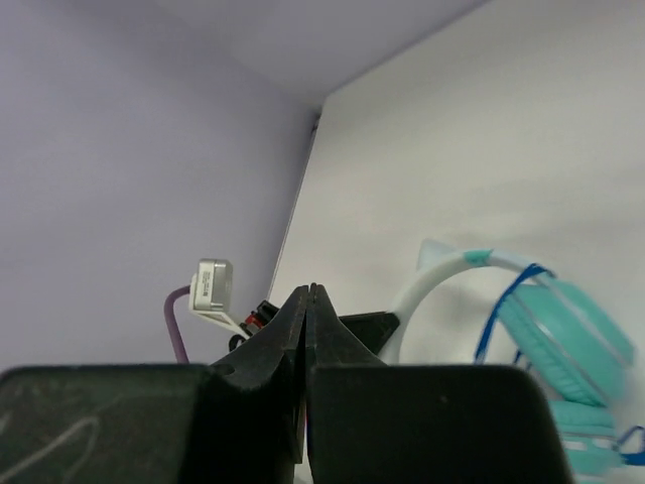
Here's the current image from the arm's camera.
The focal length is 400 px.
Q1. Between the spot at pixel 286,249 and the spot at pixel 594,467, which is nearer the lens?
A1. the spot at pixel 594,467

Q2. Can you measure the spot at pixel 594,467 to the spot at pixel 286,249?
A2. approx 59.7cm

Q3. Need the farther of the spot at pixel 610,105 and the spot at pixel 583,401 from the camera.
A3. Farther: the spot at pixel 610,105

